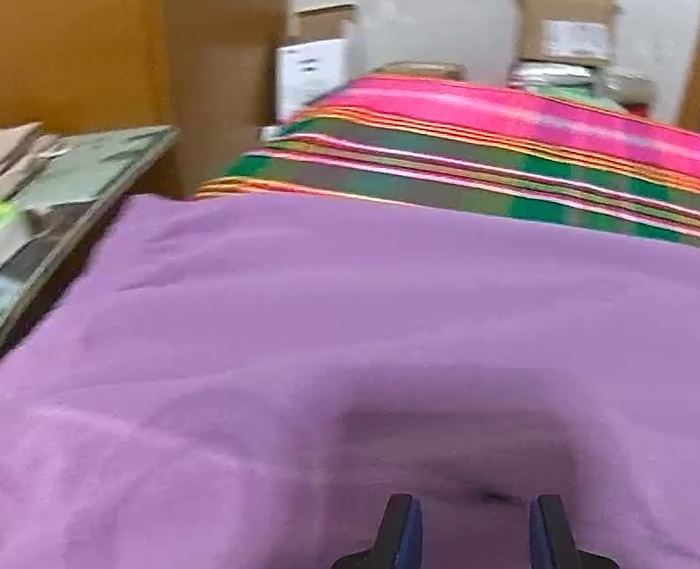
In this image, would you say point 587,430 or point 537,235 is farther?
point 537,235

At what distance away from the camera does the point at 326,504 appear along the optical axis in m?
0.161

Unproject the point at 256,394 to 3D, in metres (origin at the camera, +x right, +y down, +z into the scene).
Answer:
(-0.034, 0.038, 0.194)

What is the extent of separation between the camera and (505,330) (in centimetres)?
21.8

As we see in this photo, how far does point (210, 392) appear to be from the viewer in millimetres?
197

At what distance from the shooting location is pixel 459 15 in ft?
3.781

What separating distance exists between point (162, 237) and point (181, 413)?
12.7 centimetres

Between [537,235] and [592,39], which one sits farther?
[592,39]

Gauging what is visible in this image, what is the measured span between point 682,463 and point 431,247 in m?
0.159

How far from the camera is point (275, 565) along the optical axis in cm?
14.8

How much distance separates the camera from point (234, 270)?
259 mm

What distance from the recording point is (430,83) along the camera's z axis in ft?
1.753

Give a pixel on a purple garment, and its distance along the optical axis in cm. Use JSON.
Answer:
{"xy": [485, 326], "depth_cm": 22.1}

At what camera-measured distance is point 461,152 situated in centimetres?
39.9

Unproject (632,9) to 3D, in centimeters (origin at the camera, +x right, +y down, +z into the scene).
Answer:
(58.2, -65.0, 101.7)

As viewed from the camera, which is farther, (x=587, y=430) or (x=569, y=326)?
(x=569, y=326)

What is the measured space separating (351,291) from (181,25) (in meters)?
0.809

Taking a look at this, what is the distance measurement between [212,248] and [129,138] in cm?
67.8
